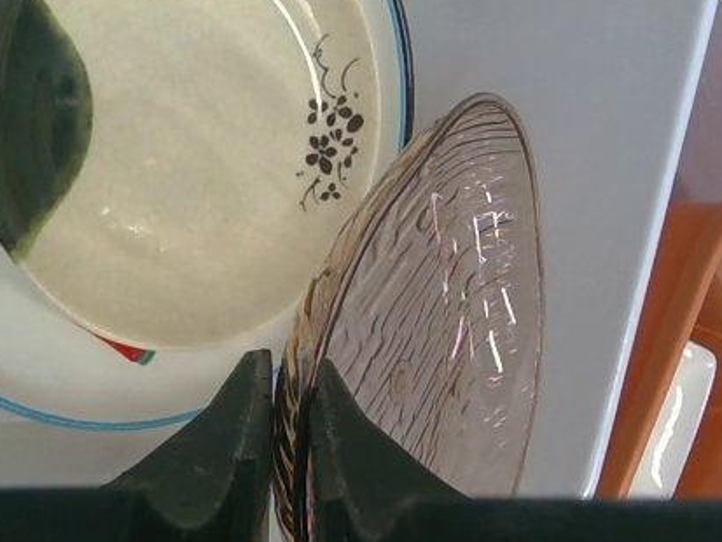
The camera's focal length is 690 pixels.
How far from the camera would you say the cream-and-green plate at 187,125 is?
22.6 centimetres.
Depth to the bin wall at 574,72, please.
29.6 centimetres.
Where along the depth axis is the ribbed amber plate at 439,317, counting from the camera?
19.9 centimetres.
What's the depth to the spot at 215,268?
24.3 centimetres.
